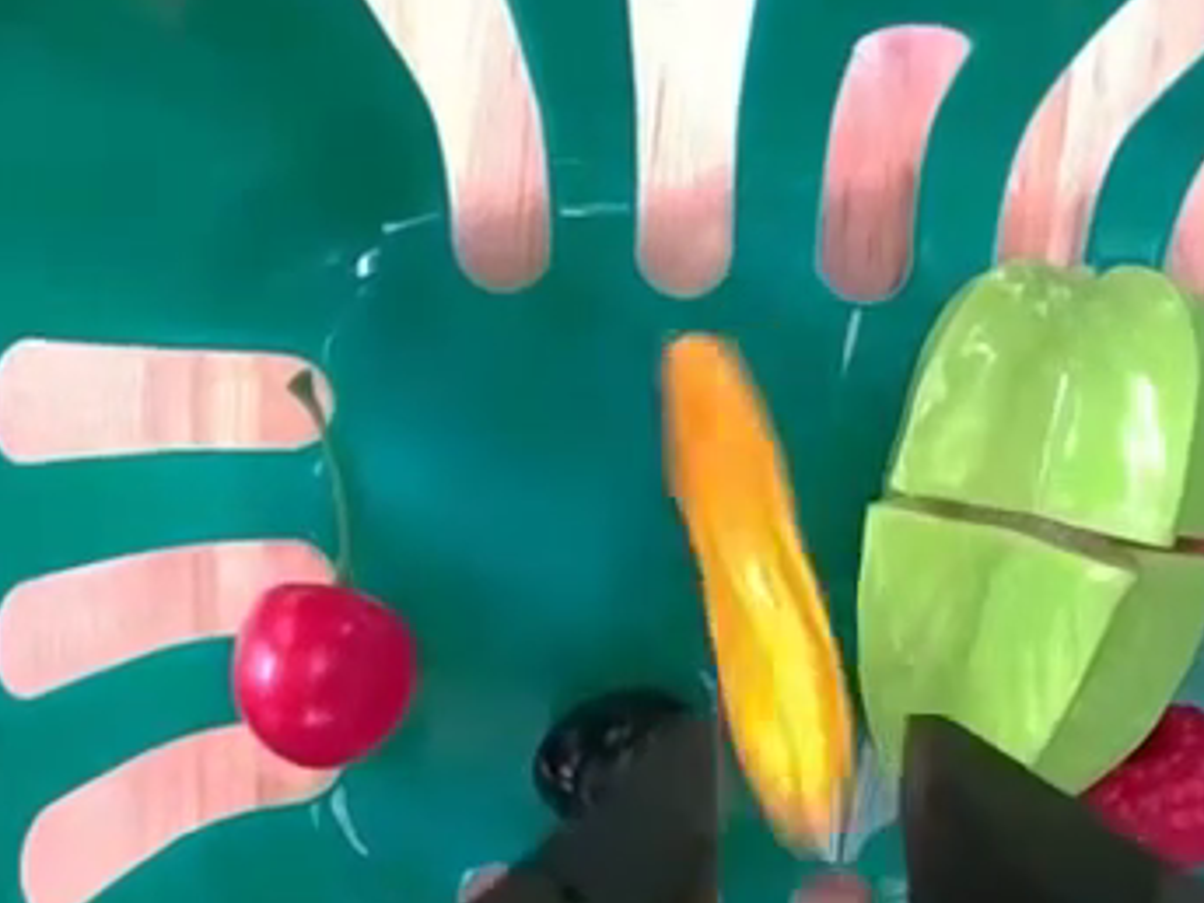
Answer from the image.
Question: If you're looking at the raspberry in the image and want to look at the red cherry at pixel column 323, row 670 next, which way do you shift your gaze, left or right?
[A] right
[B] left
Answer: [B] left

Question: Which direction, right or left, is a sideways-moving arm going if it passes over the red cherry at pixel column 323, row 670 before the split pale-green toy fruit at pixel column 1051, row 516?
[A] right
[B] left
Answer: [A] right

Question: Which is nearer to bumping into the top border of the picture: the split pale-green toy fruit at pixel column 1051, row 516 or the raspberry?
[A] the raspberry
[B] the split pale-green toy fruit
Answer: [B] the split pale-green toy fruit

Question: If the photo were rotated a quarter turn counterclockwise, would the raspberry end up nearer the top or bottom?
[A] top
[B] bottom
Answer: [A] top

